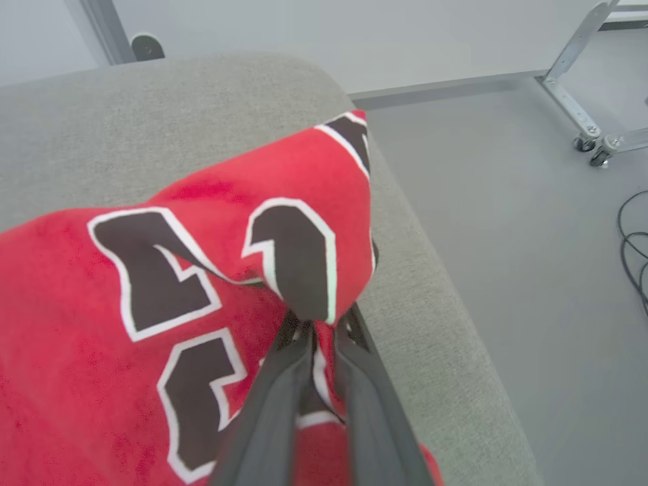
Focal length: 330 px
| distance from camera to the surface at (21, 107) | 10.5 inches. |
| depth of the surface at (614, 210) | 26.9 inches. |
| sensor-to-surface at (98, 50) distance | 17.6 inches. |
